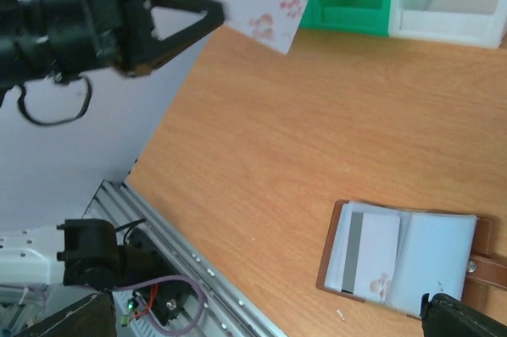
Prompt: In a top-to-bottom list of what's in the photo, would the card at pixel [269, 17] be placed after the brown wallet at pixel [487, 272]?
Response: No

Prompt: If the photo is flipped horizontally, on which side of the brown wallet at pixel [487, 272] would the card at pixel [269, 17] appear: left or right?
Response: Right

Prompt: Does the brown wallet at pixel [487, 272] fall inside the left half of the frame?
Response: No

